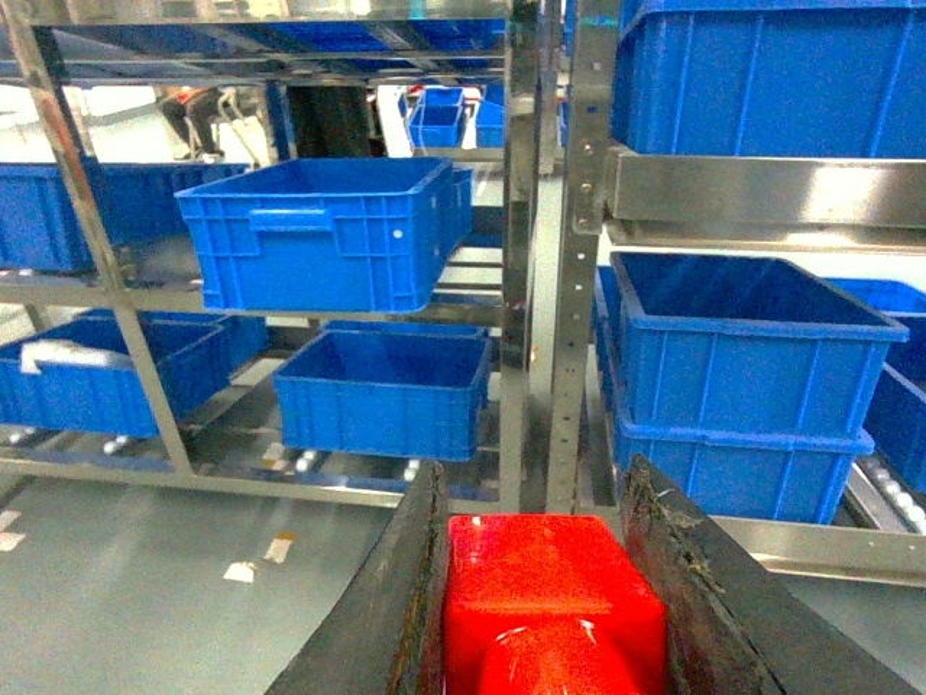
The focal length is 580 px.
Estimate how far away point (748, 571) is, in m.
0.069
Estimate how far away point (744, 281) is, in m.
1.209
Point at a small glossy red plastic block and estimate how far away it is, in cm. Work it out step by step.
Pixel: (546, 600)
Edges: (444, 604), (663, 604)
Apparent size = 663 - 444 = 219 px
True size ~ 2.9 cm
Distance = focal length * true size / apparent size = 580 * 2.9 / 219 = 7.7 cm
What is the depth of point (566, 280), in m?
0.869
